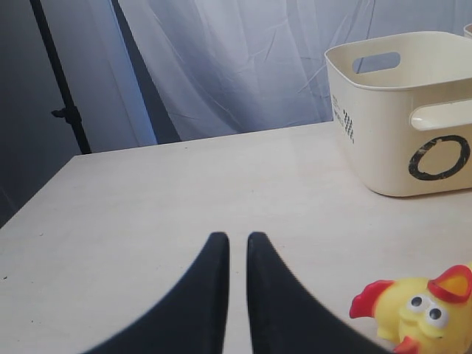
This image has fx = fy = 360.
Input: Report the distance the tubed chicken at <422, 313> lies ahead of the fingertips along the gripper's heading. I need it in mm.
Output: 82 mm
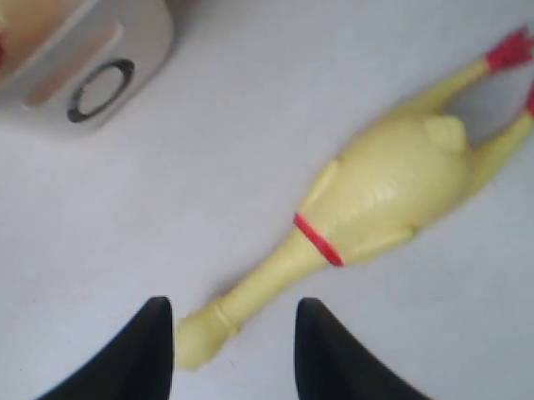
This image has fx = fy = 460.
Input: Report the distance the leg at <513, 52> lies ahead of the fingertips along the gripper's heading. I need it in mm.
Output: 263 mm
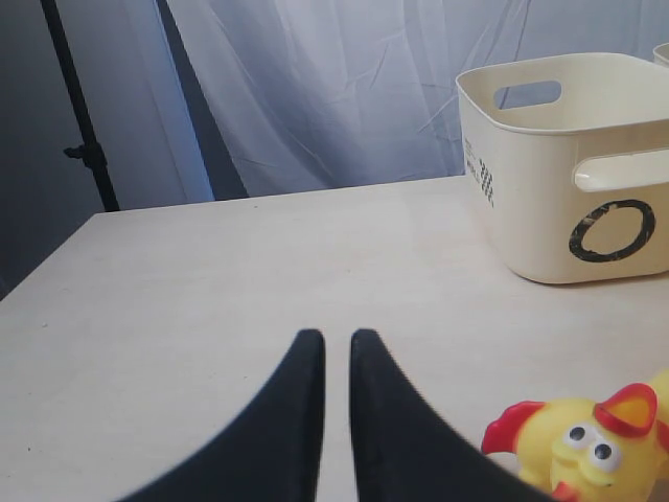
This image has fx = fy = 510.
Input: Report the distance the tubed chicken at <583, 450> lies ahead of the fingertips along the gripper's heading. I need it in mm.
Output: 82 mm
